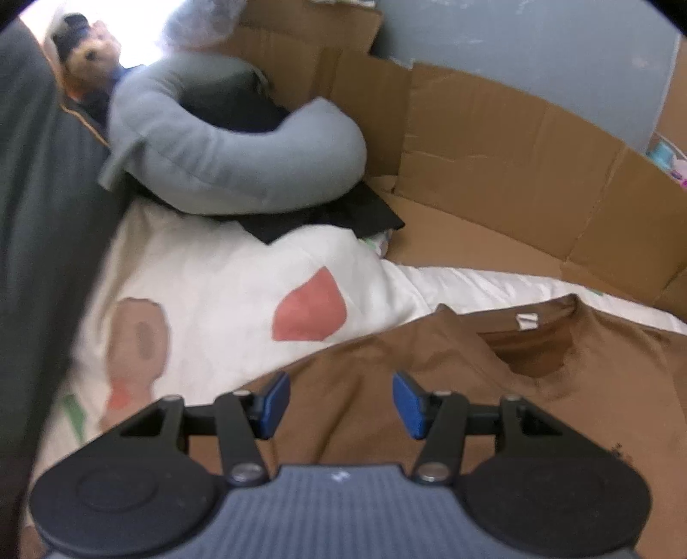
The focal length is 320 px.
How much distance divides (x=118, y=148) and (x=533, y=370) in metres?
0.43

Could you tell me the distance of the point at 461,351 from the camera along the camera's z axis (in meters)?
0.26

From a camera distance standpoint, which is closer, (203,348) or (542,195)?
(203,348)

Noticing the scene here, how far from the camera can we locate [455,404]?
9.2 cm

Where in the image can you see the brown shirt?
(429, 387)

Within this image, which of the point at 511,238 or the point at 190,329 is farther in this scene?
the point at 511,238

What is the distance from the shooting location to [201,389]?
24.1 centimetres

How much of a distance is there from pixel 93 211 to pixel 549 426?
339mm

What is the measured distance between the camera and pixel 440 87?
0.30m

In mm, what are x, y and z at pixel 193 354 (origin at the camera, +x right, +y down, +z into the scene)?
(-113, 38, 244)

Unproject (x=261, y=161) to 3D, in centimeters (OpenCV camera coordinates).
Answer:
(-5.8, -12.2, 24.6)

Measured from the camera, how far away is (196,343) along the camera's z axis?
0.805 feet

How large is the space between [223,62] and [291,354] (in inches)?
14.16

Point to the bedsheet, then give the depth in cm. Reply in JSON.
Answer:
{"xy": [206, 275], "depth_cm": 26.2}

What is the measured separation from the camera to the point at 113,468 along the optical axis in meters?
0.05

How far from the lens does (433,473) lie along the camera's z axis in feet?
0.19

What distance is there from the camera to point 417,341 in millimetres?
277

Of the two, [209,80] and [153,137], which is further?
[209,80]

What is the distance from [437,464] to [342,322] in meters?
0.21
